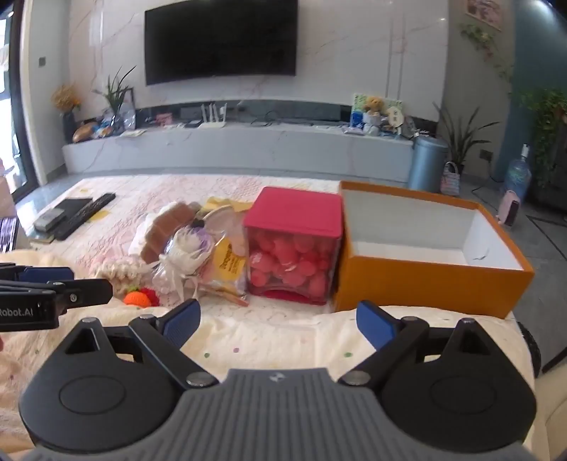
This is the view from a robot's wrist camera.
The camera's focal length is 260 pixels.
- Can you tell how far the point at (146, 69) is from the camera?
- Roughly 1.61m.
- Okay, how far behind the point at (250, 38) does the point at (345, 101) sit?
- Roughly 0.31m.
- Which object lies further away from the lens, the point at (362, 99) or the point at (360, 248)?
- The point at (362, 99).
